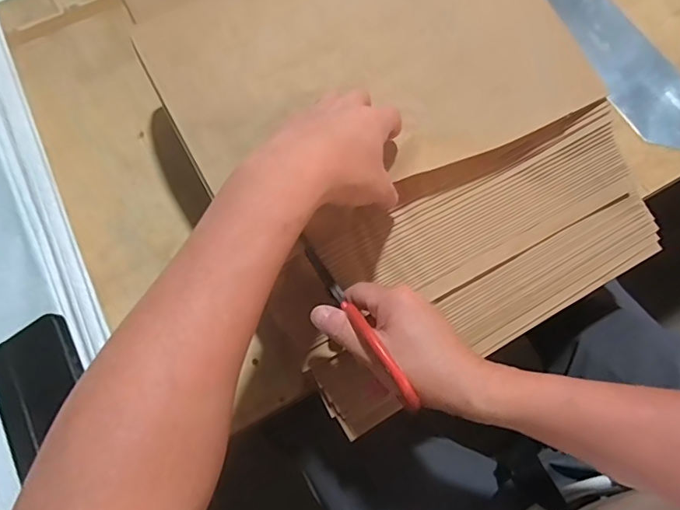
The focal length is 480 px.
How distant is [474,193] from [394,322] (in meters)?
0.168

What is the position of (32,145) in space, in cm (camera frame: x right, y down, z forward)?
(-33.3, -11.9, 54.6)

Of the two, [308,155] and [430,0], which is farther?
[430,0]

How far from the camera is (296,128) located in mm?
308

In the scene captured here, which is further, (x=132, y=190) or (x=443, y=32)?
(x=132, y=190)

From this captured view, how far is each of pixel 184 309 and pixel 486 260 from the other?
302 millimetres

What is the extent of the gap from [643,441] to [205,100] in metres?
0.418

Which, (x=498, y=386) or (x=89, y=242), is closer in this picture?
(x=498, y=386)

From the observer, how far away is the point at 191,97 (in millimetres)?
423

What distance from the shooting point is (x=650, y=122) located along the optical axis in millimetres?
535

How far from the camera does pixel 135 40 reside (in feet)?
1.459

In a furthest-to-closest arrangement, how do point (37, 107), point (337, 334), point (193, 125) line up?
point (37, 107) → point (193, 125) → point (337, 334)

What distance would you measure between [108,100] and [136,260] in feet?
0.731

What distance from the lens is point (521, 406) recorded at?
1.000 feet

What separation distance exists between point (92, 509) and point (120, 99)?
0.536 meters

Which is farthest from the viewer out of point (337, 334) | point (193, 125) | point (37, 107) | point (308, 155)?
point (37, 107)

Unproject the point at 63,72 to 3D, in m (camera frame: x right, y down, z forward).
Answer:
(-0.346, -0.230, 0.627)

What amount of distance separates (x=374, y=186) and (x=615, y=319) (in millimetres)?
399

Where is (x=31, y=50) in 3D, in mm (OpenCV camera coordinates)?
(-393, -263, 641)

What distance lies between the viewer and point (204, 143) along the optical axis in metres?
0.417

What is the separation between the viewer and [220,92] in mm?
427

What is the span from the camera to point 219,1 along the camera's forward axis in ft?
1.496

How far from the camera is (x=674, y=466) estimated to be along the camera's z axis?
283 mm
